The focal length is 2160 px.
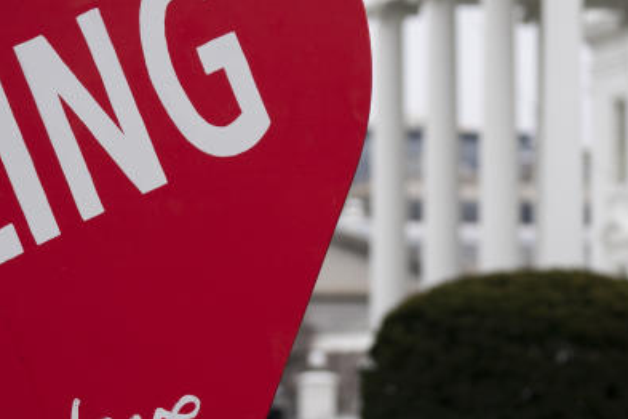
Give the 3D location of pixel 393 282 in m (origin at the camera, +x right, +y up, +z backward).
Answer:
(1.86, -1.69, -50.10)

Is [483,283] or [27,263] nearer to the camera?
[27,263]

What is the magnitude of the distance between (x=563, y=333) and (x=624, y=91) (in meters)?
43.2

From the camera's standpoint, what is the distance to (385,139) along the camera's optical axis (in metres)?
50.8

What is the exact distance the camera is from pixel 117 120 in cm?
638

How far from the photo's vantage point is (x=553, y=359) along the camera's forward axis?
21418mm

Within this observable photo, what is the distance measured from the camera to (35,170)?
6.40 metres

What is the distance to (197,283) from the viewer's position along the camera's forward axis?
6.43 m

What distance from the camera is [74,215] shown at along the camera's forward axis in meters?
6.41

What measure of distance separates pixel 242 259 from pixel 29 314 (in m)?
0.65

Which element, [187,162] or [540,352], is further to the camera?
[540,352]

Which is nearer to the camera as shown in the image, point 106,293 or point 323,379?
point 106,293

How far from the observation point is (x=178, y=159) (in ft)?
21.0

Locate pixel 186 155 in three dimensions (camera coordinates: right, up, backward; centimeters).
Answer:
(-38, 16, -640)

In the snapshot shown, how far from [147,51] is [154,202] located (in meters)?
0.45

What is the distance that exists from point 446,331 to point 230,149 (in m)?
15.8

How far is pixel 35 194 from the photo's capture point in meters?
6.41

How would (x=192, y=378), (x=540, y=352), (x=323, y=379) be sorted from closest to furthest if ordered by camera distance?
(x=192, y=378) < (x=540, y=352) < (x=323, y=379)

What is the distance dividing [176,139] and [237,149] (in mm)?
182

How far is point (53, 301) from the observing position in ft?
21.0

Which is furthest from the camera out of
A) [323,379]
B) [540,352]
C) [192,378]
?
[323,379]

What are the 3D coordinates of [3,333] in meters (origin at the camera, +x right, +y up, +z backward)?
(-0.92, -0.37, -6.38)

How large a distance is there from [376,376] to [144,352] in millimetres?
16357
